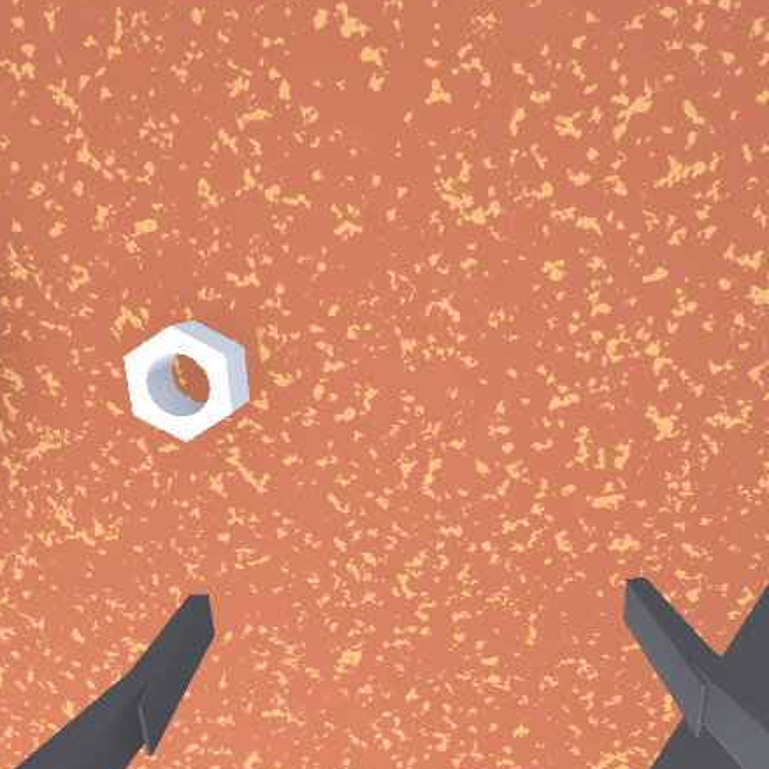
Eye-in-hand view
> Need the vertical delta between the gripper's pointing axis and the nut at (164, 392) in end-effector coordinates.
Up 3.2 centimetres.
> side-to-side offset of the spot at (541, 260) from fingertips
Right 4.9 centimetres.
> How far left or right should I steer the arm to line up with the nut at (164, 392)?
Left 9.9 centimetres.
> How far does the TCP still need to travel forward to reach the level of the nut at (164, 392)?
Approximately 9.1 centimetres.
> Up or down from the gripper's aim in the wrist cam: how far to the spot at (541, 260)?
Up 8.3 centimetres.
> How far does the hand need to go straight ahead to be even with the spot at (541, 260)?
Approximately 9.3 centimetres.
